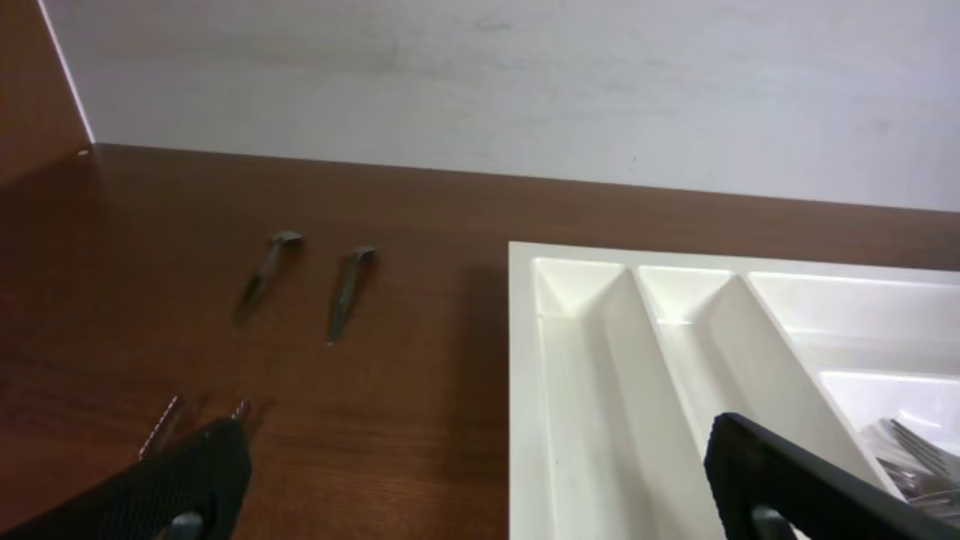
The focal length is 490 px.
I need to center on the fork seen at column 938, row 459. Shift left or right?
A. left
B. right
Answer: B
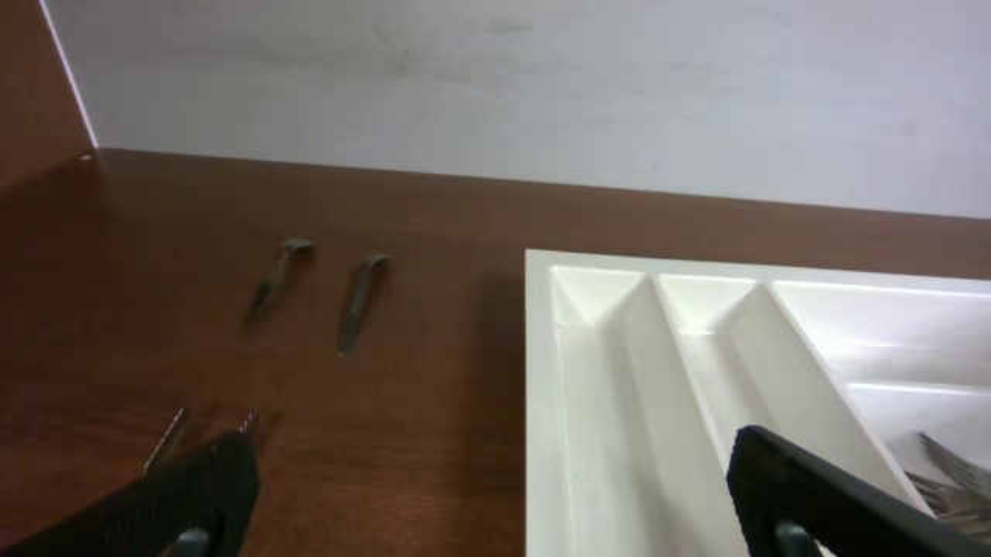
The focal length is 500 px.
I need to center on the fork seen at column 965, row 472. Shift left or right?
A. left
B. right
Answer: B
